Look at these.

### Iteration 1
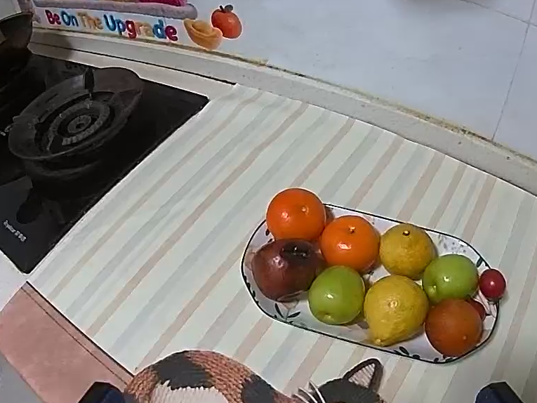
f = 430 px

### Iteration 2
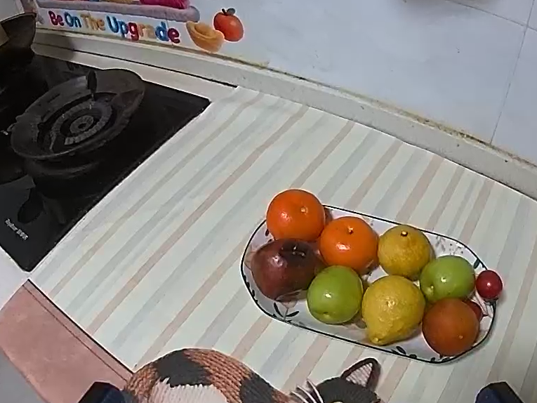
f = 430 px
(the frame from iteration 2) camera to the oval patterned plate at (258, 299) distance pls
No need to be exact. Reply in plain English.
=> Roughly 43 cm.
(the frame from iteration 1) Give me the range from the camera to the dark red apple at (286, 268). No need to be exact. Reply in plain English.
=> That's 41 cm.
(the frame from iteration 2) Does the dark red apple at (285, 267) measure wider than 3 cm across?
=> yes
